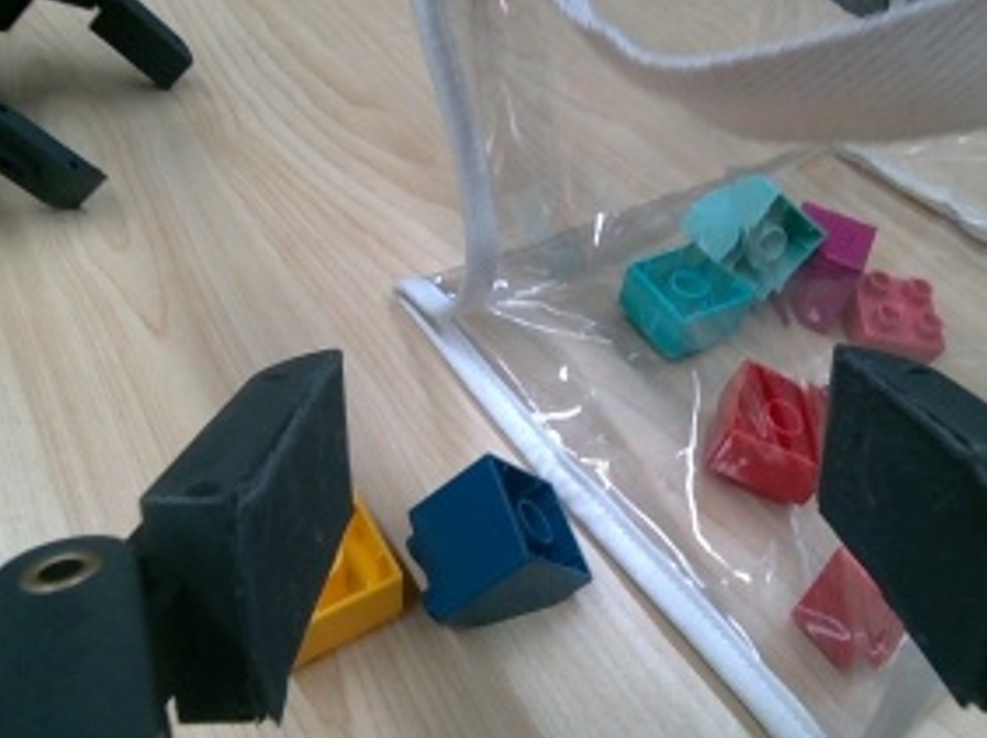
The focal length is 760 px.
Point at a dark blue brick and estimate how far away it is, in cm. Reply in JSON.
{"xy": [495, 540], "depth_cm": 18.2}
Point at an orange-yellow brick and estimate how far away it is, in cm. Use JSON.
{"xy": [358, 589], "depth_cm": 18.2}
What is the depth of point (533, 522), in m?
0.20
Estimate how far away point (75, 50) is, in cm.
36.5
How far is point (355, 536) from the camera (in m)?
0.19
